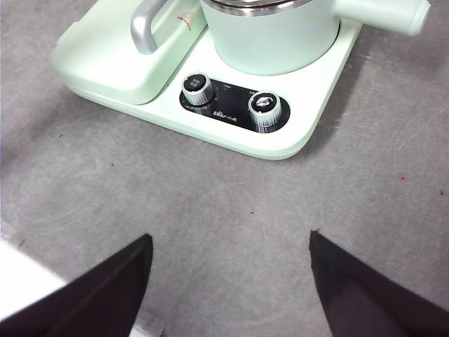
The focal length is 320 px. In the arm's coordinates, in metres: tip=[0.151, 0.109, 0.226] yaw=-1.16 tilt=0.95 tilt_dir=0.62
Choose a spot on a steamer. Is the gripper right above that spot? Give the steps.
Steamer: pixel (278, 42)
Spot straight below the gripper: (289, 314)
Offset right in the image ≈ 0.021 m, after correcting for the viewing angle (in raw pixels, the point is left of the landing spot)
Offset up in the image ≈ 0.241 m
Image right, in the arm's axes = (cos(yaw), sin(yaw)) = (cos(-1.16), sin(-1.16)) = (0.399, -0.917)
Image up, in the arm's axes = (-sin(yaw), cos(yaw)) = (0.917, 0.399)
Move = offset right × image right + offset up × image up = 0.021 × (0.399, -0.917) + 0.241 × (0.917, 0.399) = (0.229, 0.077) m
Goal = tip + move = (0.151, 0.109) + (0.229, 0.077) = (0.380, 0.186) m
Length of the move = √(0.229² + 0.077²) = 0.242 m
Lined up (within 0.02 m)? 0.242 ≥ 0.02, so no
